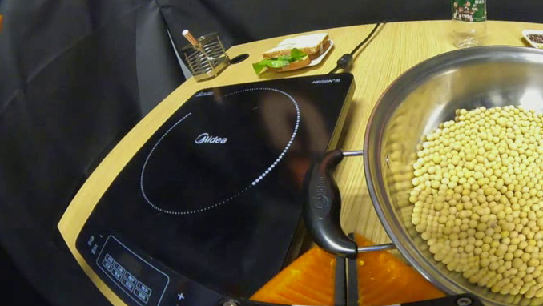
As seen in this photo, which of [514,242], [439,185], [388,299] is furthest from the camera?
[439,185]

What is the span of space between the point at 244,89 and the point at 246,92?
1.1 centimetres

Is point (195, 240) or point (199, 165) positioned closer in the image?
point (195, 240)

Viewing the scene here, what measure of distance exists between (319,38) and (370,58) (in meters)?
0.11

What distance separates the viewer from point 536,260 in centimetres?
8.2

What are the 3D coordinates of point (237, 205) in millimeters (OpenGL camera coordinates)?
(-26, -43, -182)

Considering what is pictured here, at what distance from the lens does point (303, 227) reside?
15.6 centimetres

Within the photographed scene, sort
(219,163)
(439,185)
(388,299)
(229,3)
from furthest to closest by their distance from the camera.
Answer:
(229,3) > (219,163) > (439,185) > (388,299)

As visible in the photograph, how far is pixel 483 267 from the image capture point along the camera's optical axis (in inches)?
4.19

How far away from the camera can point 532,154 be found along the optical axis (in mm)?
130

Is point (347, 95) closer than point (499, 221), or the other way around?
point (499, 221)

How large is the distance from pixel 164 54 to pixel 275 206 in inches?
33.15

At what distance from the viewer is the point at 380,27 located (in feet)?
1.51

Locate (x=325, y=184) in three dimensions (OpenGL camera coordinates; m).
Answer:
(0.030, -0.021, -0.142)

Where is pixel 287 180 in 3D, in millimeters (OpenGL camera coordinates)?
(11, -22, -182)

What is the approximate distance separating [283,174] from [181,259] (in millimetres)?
108

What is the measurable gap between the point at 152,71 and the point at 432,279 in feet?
3.03

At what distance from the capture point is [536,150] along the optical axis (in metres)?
0.13

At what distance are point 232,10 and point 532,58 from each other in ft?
2.68

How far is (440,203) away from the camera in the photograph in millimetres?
152

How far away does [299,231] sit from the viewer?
0.15 metres

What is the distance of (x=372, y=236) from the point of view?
0.17 meters

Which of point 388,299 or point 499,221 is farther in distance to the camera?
point 499,221
